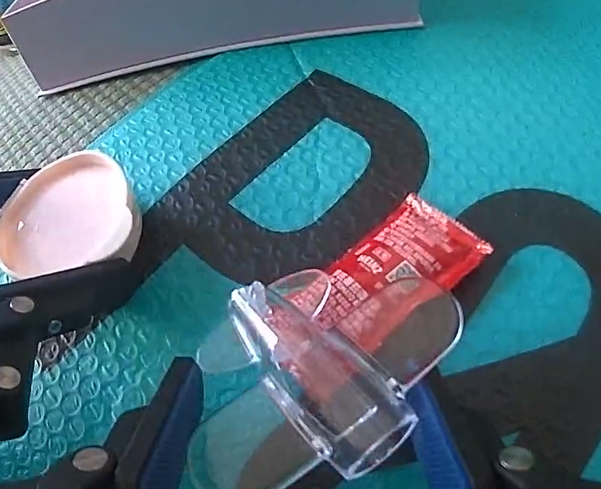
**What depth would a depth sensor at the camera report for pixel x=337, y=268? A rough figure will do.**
The camera is 15 cm from pixel x=337, y=268.

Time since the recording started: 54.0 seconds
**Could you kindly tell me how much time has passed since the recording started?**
54.0 seconds have passed since the recording started.

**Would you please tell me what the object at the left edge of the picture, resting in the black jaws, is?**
A round, shallow, pale pinkish-beige container

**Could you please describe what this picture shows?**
A clear plastic piece with rounded flaps is held between gripper fingers above a red packet on a teal bubble-textured surface with large black lettering, with a round pale container at the left and part of a box at the top.

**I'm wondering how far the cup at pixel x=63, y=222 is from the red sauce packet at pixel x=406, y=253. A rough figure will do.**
Best guess: 12 cm.

